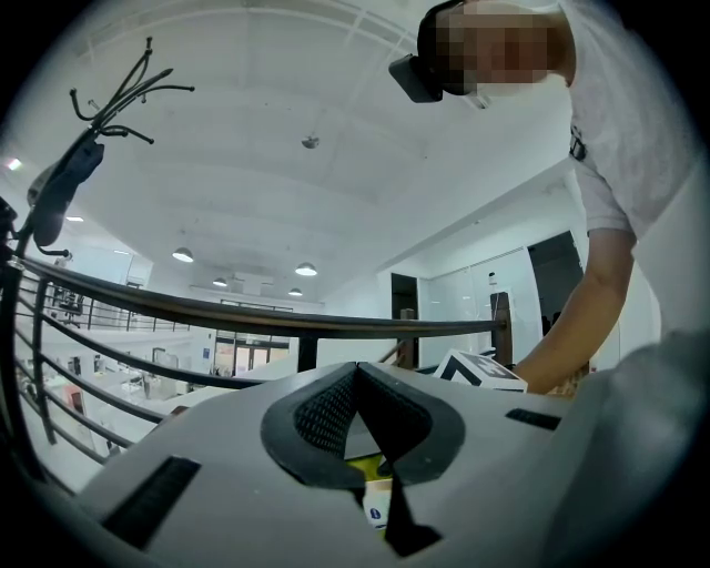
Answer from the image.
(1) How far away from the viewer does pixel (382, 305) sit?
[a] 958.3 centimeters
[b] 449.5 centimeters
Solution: b
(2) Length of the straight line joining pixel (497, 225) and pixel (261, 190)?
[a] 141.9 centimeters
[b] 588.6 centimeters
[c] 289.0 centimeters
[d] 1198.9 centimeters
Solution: b
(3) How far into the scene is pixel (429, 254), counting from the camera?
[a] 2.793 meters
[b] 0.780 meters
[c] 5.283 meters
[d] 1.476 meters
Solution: c
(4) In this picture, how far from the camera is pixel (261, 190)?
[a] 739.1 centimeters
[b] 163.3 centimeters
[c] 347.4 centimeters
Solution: c
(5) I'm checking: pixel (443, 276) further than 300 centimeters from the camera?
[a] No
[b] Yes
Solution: b
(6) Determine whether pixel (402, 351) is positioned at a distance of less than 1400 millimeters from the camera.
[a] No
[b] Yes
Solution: a
